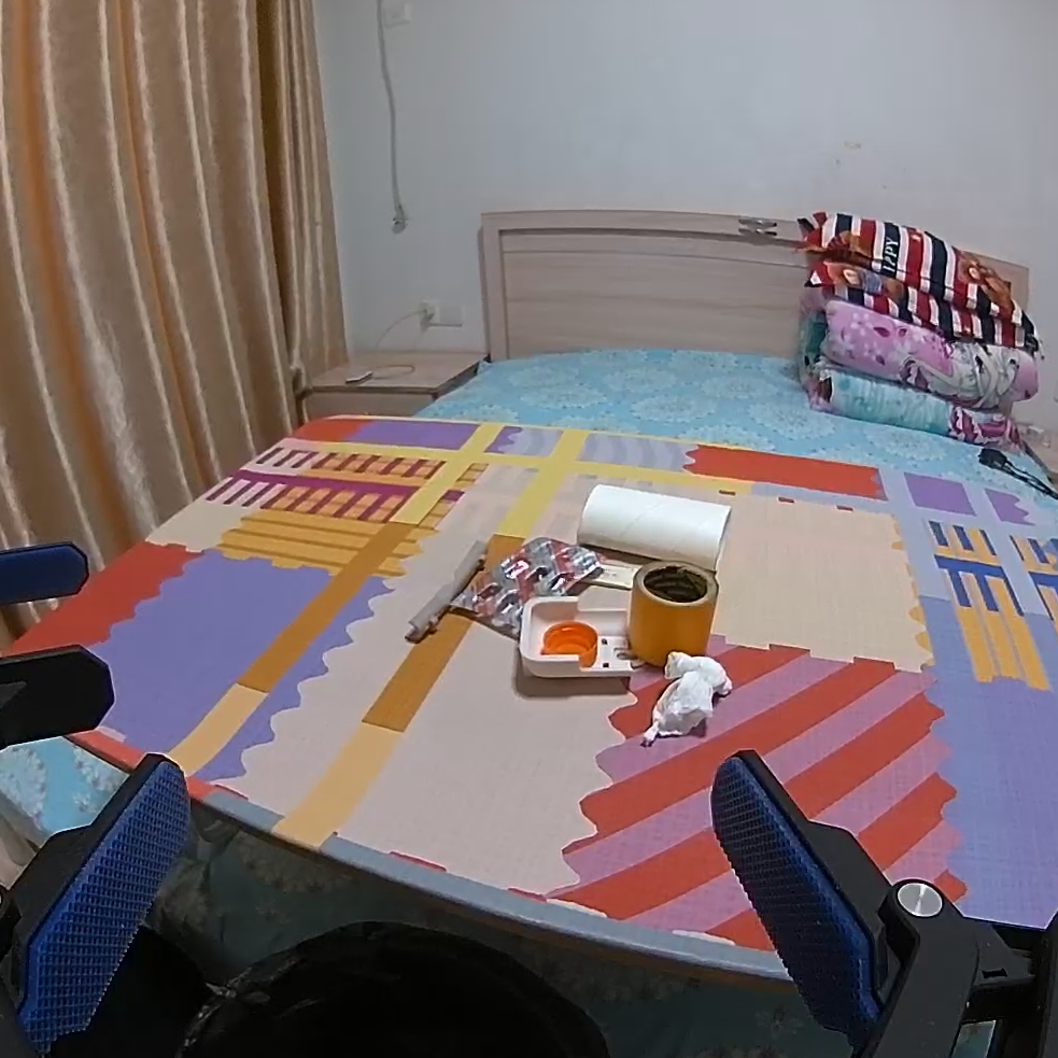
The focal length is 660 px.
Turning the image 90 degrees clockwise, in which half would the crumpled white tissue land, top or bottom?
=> Bottom
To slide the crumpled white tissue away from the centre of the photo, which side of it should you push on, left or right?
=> Left
